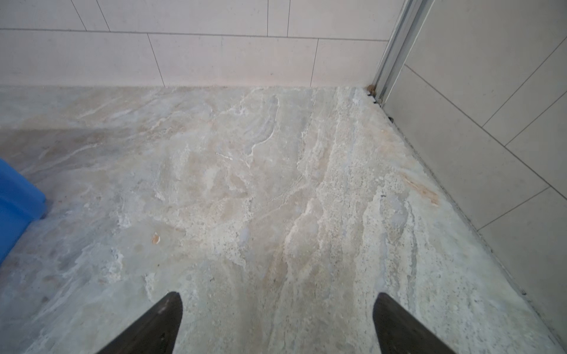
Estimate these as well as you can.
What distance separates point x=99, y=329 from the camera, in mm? The camera is 153 millimeters from point x=99, y=329.
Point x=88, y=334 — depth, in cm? Depth: 15.1 centimeters.
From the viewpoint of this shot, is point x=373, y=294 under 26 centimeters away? yes
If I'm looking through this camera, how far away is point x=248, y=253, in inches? Close to 7.6 inches.
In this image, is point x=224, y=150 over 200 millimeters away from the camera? yes
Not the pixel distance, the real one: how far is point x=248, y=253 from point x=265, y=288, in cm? About 3.4 centimeters apart.
